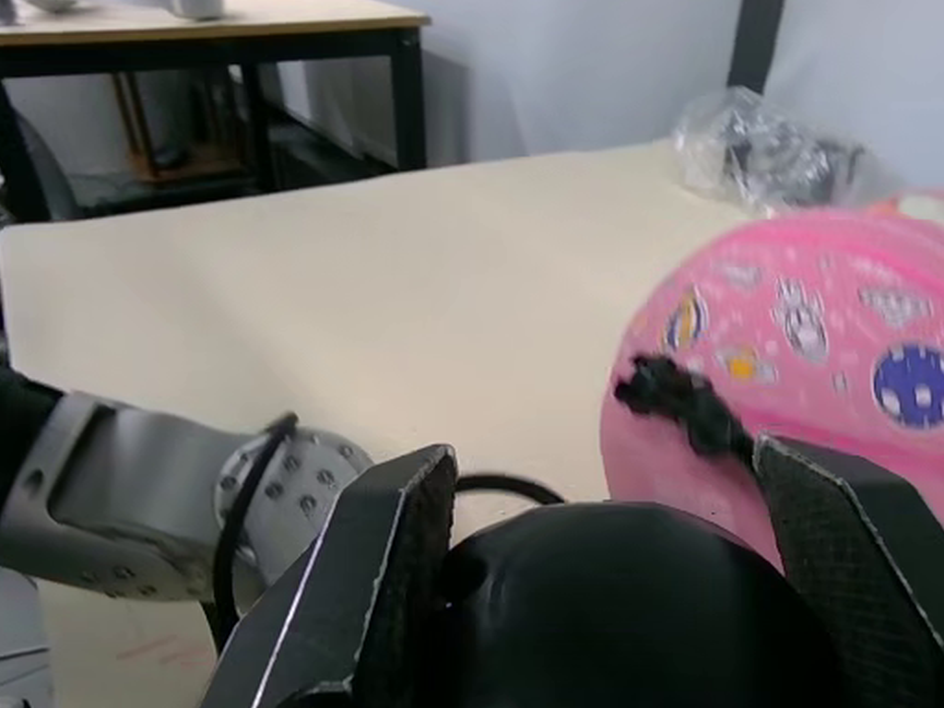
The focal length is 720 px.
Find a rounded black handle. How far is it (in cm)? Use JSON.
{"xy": [629, 692], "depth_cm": 6.5}
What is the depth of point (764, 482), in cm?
9.8
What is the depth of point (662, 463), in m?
0.222
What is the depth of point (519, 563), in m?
0.077
